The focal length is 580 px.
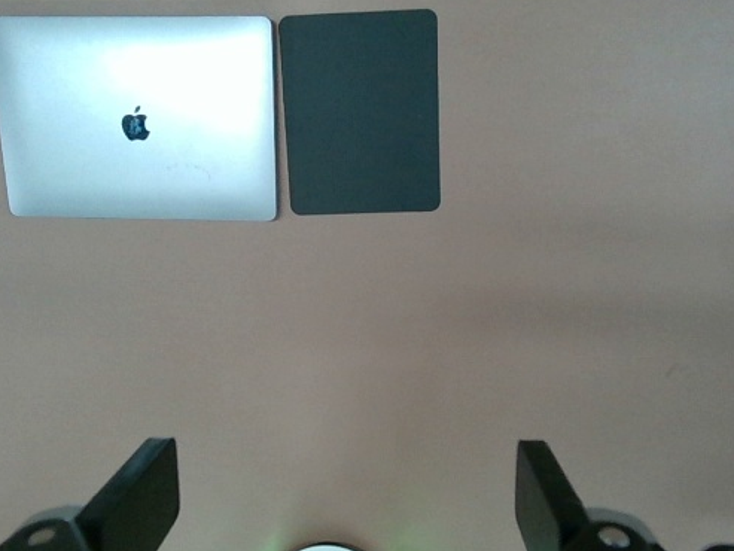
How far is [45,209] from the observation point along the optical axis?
65.1cm

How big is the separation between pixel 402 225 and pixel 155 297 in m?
0.296

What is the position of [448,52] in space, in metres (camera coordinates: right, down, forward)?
(0.085, -0.230, 0.585)

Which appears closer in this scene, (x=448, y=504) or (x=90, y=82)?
(x=90, y=82)

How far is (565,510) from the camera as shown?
0.117 m

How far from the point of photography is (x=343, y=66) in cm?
59.5

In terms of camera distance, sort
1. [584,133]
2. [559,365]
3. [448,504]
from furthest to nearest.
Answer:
1. [448,504]
2. [559,365]
3. [584,133]

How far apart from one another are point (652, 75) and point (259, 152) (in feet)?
1.374

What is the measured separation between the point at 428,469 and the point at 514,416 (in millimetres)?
124

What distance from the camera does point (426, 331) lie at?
660 mm

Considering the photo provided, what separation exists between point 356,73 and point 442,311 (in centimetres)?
27.6

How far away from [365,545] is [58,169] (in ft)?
1.890

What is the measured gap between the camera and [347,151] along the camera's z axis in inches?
24.26

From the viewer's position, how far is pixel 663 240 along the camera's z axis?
0.619m

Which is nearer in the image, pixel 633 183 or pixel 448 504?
pixel 633 183

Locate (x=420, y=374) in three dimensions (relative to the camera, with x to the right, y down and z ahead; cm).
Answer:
(6.3, 11.4, 67.4)

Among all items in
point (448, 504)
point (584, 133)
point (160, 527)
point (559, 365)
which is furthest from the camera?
point (448, 504)

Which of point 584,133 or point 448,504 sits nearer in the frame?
point 584,133

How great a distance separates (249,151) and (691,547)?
2.329ft

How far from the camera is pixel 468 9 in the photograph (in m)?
0.574

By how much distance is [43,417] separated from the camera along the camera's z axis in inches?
28.26

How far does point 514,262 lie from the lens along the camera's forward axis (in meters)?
0.635

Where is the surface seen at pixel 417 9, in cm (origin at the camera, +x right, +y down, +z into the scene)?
(5.2, -27.2, 57.7)
